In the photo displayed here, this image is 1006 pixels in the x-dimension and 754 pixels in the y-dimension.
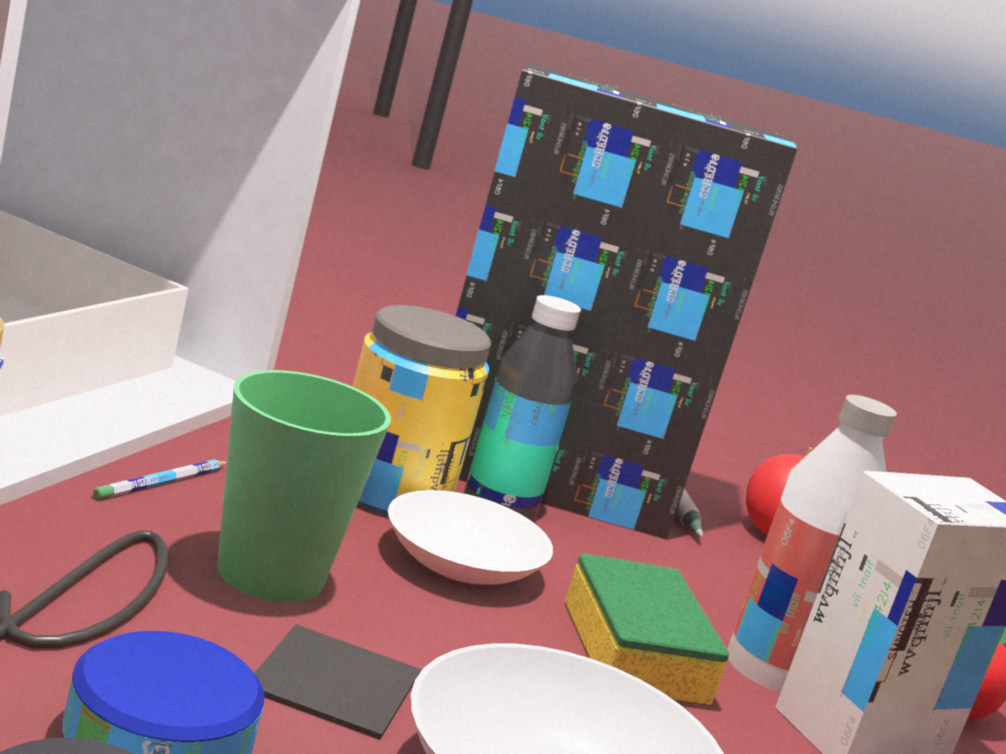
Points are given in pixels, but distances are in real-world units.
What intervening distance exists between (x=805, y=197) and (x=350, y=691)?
93.15 inches

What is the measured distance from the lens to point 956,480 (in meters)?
0.83

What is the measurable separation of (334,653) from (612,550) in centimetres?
28.7

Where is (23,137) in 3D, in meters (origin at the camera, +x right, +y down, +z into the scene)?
(-0.366, -0.183, 1.116)

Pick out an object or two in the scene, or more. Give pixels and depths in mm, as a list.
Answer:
- box (635, 270): 994 mm
- cup (293, 479): 778 mm

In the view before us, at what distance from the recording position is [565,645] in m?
0.85

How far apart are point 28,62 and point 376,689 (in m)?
0.61

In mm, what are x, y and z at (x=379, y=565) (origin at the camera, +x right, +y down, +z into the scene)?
(-75, 115, 888)

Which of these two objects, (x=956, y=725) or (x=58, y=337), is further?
(x=58, y=337)

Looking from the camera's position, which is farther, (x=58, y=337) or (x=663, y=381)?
(x=663, y=381)

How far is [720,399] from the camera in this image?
1.42 meters

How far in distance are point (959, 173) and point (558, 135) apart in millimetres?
3620

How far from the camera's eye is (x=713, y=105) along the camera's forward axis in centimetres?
425.0

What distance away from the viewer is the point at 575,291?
1002mm

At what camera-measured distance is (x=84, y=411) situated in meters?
0.96

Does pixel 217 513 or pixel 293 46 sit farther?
pixel 293 46

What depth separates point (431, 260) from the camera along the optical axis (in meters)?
1.63

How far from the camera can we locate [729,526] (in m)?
1.11
